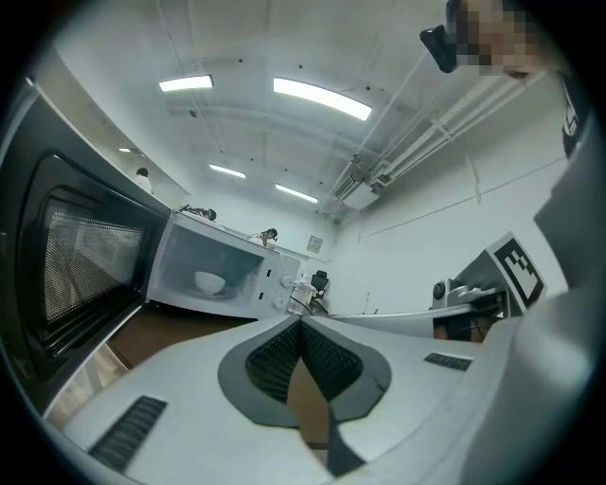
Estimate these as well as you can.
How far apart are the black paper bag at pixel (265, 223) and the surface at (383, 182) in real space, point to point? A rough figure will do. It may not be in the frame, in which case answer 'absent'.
absent
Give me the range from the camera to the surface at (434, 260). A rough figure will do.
1.4 m.
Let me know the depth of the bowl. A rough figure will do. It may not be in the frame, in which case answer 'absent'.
0.4 m.
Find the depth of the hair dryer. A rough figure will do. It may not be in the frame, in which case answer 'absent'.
absent
